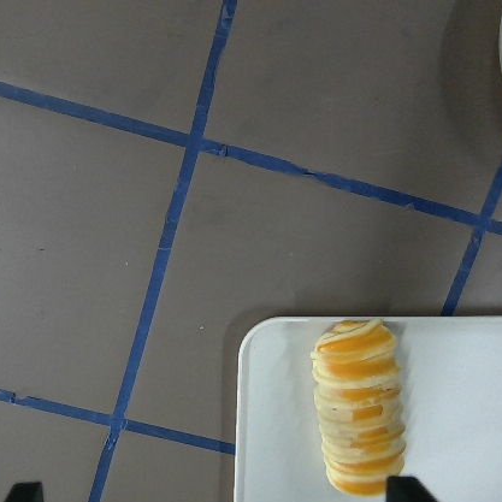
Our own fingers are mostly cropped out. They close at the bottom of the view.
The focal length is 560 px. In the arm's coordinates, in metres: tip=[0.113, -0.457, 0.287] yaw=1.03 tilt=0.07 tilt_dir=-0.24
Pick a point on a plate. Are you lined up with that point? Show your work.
Plate: pixel (476, 394)
Where the gripper would land: (177, 296)
Error right in the picture ≈ 0.248 m
Error up in the picture ≈ -0.091 m
Picture right, in the arm's axes = (cos(yaw), sin(yaw)) = (cos(1.03), sin(1.03)) = (0.515, 0.857)
Picture up, in the arm's axes = (-sin(yaw), cos(yaw)) = (-0.857, 0.515)
Move = error right * picture right + error up * picture up = 0.248 * (0.515, 0.857) + (-0.091) * (-0.857, 0.515) = (0.206, 0.166) m
New position = tip + move = (0.113, -0.457) + (0.206, 0.166) = (0.319, -0.291) m
Distance to move = sqrt(0.206^2 + 0.166^2) = 0.265 m
Lined up (within 0.02 m)? 0.265 >= 0.02, so no
